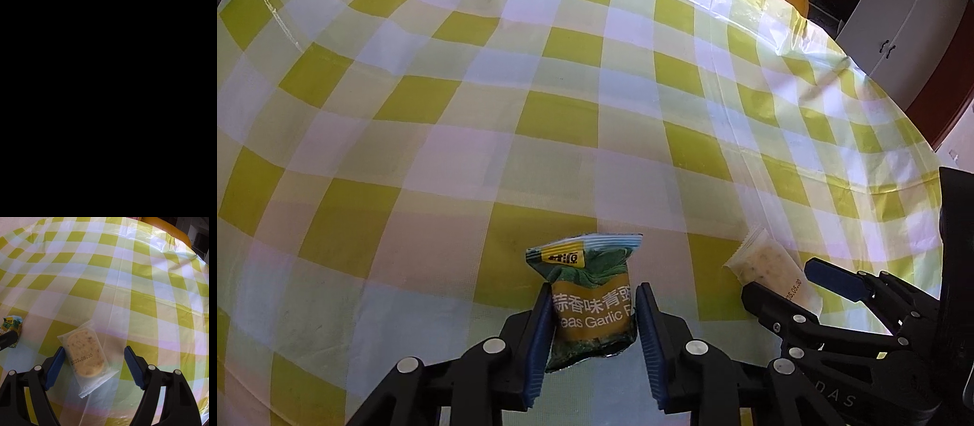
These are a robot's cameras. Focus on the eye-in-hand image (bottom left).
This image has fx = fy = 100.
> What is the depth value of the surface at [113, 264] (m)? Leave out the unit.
0.224
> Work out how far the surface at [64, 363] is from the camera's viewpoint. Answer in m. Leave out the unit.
0.108
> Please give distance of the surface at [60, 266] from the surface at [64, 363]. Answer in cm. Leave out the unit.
22.9
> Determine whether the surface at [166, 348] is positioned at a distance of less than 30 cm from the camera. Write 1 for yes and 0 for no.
1
